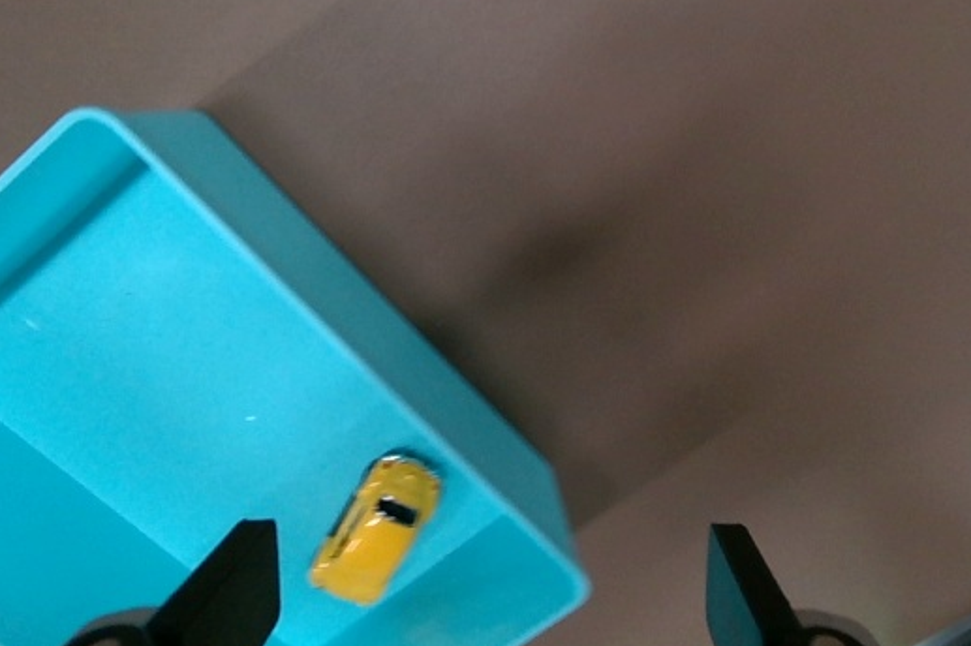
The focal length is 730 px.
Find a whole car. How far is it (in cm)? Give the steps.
Pixel: (376, 526)
Endpoints: (336, 596), (419, 462)
Apparent span = √((419 - 336)² + (596 - 462)²) = 158 px
Physical span ≈ 9.6 cm
Distance from the camera = focal length × physical span / apparent span = 730 × 9.6 / 158 = 44.4 cm
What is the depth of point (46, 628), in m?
0.36
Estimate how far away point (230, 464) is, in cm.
43.7
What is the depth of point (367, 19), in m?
0.37
